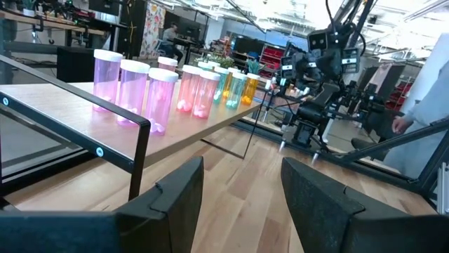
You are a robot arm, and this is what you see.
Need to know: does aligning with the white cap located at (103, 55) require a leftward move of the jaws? yep
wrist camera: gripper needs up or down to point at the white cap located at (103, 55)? up
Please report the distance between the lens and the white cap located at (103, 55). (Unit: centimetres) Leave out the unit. 22.8
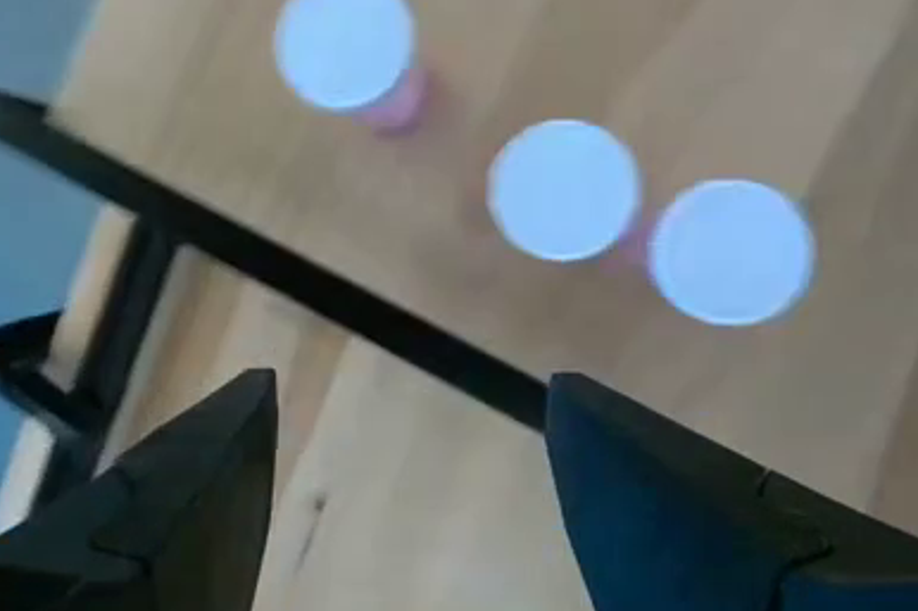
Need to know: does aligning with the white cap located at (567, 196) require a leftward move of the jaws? nope
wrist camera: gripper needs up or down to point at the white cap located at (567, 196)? up
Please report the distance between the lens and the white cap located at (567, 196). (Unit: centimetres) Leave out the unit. 14.3
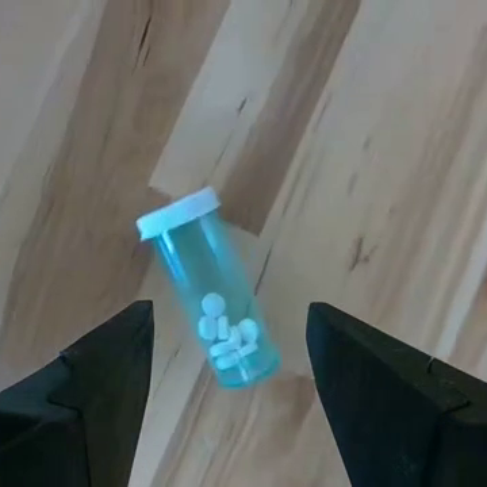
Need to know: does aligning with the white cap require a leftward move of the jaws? yep
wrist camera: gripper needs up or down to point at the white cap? up
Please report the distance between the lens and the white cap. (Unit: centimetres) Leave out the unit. 14.7
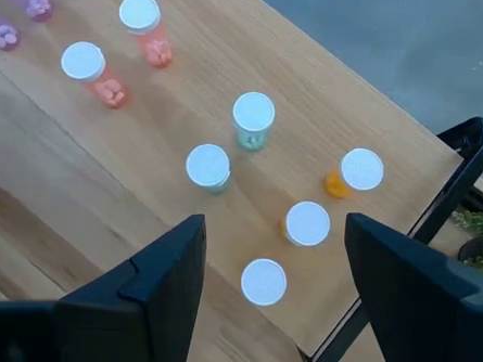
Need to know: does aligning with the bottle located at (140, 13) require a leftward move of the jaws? yep
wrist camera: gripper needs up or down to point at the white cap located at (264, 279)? down
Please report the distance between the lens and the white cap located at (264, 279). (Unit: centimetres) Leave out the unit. 20.3
